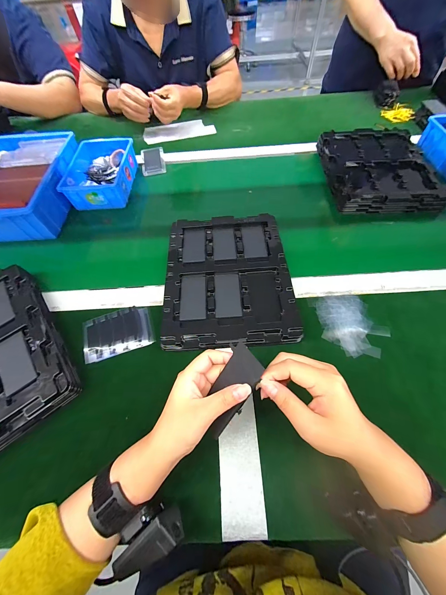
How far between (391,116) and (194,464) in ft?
3.28

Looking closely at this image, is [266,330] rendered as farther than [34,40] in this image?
No

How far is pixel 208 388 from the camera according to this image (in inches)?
10.40

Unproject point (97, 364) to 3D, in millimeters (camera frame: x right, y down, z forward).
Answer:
(-197, 104, 351)

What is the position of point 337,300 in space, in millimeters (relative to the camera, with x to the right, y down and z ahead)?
(196, 4, 385)

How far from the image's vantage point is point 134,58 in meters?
0.73

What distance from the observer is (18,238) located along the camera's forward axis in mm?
482

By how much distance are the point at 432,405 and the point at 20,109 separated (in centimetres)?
127.8

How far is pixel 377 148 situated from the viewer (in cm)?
56.0

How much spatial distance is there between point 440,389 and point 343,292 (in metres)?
0.18

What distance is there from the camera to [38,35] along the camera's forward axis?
0.73 metres

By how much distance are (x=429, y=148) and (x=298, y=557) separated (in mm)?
876

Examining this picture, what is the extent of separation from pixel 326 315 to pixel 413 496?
0.744 ft

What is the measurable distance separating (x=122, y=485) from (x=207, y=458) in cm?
10.4

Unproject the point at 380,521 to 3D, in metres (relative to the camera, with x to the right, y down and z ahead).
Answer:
(0.149, 0.212, 0.213)

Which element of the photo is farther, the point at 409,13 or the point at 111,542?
the point at 409,13

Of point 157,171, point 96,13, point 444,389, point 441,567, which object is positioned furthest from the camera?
point 96,13

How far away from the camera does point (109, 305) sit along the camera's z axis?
1.322 feet

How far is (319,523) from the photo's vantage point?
0.788 ft

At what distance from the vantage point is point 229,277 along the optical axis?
1.309 feet

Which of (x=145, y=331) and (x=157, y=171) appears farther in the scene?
(x=157, y=171)

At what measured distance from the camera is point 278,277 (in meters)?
0.39

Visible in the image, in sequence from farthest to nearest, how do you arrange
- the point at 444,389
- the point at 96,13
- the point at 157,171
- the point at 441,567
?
1. the point at 96,13
2. the point at 157,171
3. the point at 444,389
4. the point at 441,567
